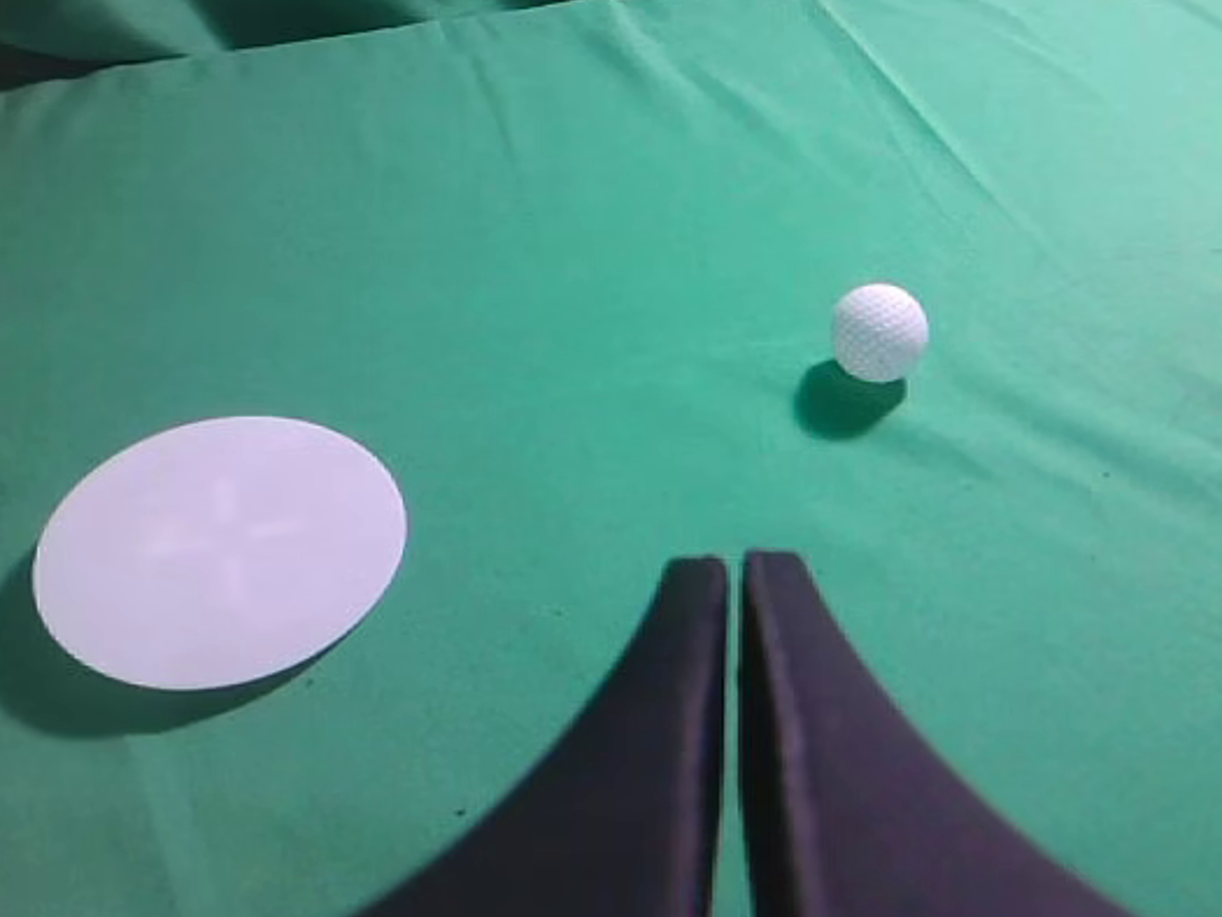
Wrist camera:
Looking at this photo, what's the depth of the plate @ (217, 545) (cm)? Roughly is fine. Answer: Around 40 centimetres.
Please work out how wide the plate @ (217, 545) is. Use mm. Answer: Around 120 millimetres.
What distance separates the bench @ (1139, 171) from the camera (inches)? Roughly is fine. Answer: Around 23 inches.
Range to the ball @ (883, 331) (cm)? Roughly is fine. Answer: Around 44 centimetres.
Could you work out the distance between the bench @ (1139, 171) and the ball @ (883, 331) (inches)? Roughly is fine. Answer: Around 9 inches.
